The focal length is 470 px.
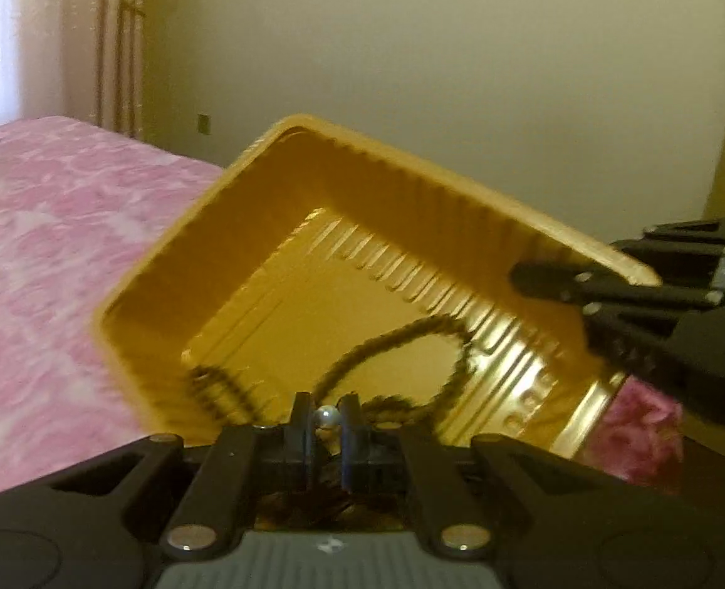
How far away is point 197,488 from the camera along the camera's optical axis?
0.072 m

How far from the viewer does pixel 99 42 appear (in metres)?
1.441

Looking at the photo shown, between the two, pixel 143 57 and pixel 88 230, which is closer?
pixel 88 230

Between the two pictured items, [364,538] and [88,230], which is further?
[88,230]

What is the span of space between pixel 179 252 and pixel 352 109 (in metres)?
1.302

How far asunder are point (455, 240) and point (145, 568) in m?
0.235

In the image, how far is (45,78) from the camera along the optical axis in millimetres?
1342

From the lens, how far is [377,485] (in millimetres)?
97

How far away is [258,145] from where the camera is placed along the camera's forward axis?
1.013 feet

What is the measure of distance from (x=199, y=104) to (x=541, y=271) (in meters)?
1.985

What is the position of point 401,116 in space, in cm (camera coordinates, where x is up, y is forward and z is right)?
(54.6, 136.9, 12.7)

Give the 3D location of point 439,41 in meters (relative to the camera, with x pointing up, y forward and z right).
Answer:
(0.727, 1.197, 0.232)

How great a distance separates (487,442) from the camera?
0.094 metres

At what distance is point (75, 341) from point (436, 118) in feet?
4.010

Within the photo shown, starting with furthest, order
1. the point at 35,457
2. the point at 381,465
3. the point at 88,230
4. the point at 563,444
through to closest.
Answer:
1. the point at 88,230
2. the point at 35,457
3. the point at 563,444
4. the point at 381,465

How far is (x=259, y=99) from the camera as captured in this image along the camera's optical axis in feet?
5.408

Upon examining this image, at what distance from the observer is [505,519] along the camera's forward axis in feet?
0.237

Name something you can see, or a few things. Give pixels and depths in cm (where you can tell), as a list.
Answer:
- tray [242,245]: 32.0 cm
- pearl [327,417]
